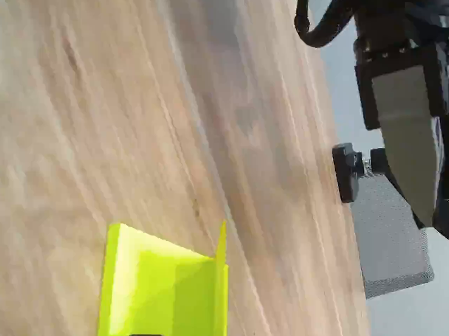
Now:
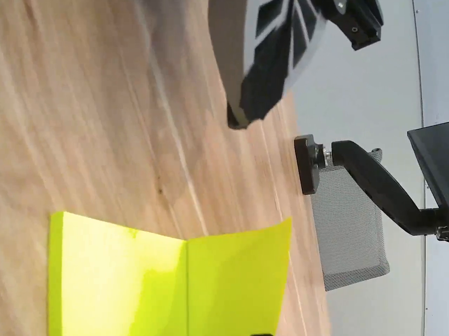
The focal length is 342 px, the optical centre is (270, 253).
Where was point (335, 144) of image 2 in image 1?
[374, 152]
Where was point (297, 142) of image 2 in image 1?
[335, 151]
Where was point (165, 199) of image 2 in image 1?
[202, 221]
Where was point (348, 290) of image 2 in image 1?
[390, 297]
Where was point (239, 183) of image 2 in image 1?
[274, 199]
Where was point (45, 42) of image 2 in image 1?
[89, 89]
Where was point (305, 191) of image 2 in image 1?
[344, 199]
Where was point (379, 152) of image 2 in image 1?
hidden
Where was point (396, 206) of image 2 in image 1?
[437, 214]
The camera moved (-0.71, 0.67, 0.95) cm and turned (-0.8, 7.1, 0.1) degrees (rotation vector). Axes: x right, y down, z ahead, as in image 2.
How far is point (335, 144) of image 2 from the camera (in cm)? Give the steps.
Match in image 1: (374, 152)
Lens distortion: small
Corrected for the turn = (374, 152) rotated by (0.8, -7.1, -0.1) degrees = (329, 150)
Parallax in x = 329 − 335 = -6 px, too small to triangulate
Depth by eye ≈ 63.1 cm
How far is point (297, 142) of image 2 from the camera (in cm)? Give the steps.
Match in image 1: (335, 151)
Lens distortion: small
Corrected for the turn = (335, 151) rotated by (0.8, -7.1, -0.1) degrees = (292, 147)
Parallax in x = 292 − 297 = -5 px, too small to triangulate
Depth by eye ≈ 57.8 cm
